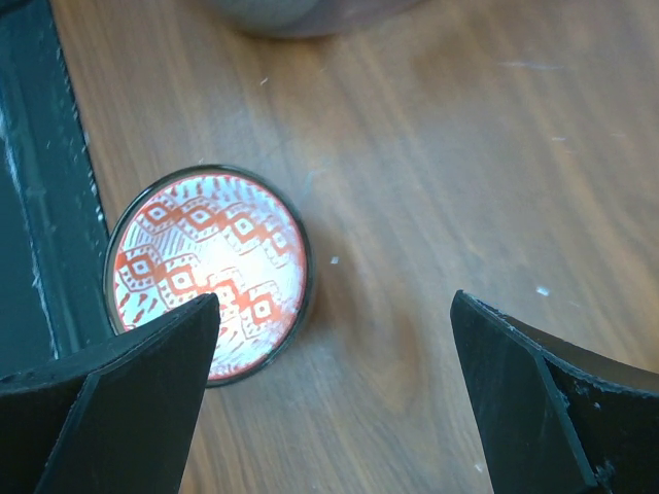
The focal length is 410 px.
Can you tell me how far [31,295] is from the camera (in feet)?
1.031

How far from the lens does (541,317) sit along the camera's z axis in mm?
265

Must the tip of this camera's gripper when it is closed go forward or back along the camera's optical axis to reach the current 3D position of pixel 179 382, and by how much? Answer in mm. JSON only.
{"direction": "back", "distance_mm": 37}

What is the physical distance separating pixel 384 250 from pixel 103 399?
22.5cm

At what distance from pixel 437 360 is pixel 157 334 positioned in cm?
21.0

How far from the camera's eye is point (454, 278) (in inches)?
10.86

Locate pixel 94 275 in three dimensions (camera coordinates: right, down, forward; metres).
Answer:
(-0.190, 0.017, 0.313)

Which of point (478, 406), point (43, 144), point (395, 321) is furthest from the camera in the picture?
point (43, 144)

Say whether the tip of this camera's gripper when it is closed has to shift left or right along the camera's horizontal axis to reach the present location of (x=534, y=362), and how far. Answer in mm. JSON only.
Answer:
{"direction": "right", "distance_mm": 44}

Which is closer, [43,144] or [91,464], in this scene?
[91,464]

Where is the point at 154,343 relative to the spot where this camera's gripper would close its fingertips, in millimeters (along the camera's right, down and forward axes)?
(-43, 4, -52)

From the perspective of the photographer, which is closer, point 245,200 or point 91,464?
point 91,464

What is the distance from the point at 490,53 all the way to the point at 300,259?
20.9cm

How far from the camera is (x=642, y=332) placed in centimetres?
25.5

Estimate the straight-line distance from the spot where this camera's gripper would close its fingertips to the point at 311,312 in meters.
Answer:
0.141

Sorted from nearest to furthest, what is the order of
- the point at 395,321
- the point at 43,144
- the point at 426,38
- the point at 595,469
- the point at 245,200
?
the point at 595,469 → the point at 245,200 → the point at 395,321 → the point at 426,38 → the point at 43,144

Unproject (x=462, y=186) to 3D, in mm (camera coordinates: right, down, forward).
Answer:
(87, -46, 282)

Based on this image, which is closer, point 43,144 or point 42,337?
point 42,337

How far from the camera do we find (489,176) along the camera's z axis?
281mm

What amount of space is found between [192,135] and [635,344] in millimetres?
345

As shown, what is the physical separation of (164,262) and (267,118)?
0.132m

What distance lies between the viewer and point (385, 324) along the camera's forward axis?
0.279 metres

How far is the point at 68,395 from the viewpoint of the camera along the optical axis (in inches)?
2.62

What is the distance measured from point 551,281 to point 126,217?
0.274 m

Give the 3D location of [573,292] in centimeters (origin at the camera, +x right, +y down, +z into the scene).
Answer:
(15.4, 2.6, 26.4)

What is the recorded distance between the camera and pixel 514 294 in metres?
0.269

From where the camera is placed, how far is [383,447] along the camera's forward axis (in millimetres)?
269
